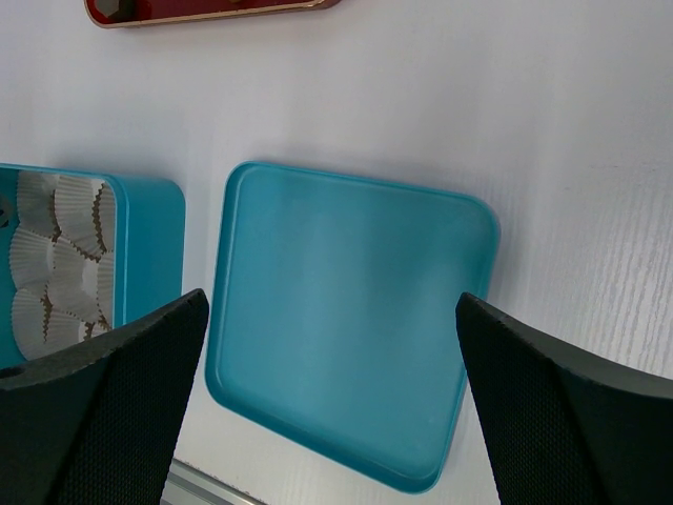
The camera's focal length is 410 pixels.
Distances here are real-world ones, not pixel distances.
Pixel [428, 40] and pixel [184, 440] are 353 millimetres apart.
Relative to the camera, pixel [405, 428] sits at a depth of 259 millimetres.
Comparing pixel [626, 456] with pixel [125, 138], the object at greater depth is pixel [125, 138].
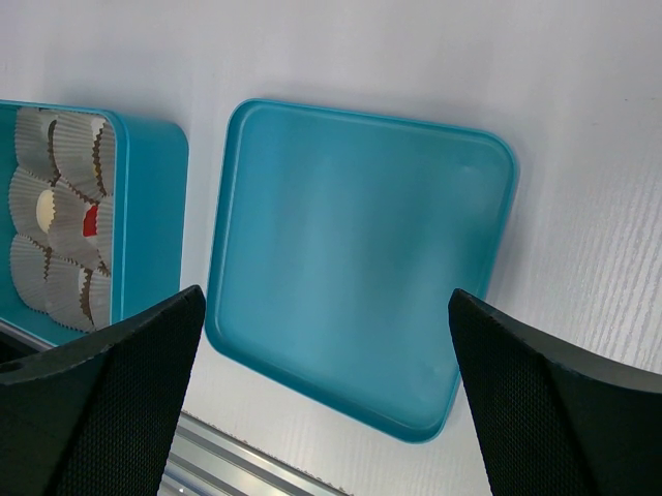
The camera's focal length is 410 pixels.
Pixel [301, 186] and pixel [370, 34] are 99 millimetres apart.
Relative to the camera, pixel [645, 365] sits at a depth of 193 millimetres.
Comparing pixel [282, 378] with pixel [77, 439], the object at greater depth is pixel [282, 378].
